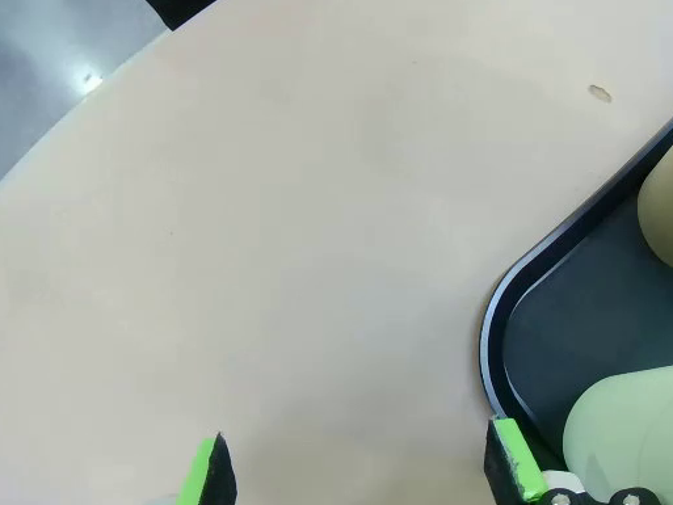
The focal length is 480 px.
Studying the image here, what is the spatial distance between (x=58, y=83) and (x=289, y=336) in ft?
5.750

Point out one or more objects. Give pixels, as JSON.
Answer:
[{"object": "mint cup", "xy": [660, 437]}]

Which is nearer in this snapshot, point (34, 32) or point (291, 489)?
point (291, 489)

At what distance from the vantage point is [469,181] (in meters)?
0.257

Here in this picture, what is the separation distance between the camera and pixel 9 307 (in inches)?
11.43

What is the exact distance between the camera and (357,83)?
284 millimetres

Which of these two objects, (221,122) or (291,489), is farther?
(221,122)

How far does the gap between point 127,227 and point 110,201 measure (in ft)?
0.087

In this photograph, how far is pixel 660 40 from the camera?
0.851 feet

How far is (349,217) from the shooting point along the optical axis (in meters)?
0.263

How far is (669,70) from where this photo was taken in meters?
0.253

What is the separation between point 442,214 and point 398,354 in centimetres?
8.0

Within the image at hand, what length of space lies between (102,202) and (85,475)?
0.182 meters

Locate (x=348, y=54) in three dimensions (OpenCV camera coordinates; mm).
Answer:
(7, -129, 290)

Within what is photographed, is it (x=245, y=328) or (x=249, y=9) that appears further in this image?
(x=249, y=9)

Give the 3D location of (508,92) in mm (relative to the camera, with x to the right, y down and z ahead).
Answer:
(105, -99, 266)

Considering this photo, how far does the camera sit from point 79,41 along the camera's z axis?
153.4 cm

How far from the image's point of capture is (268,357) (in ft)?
0.826
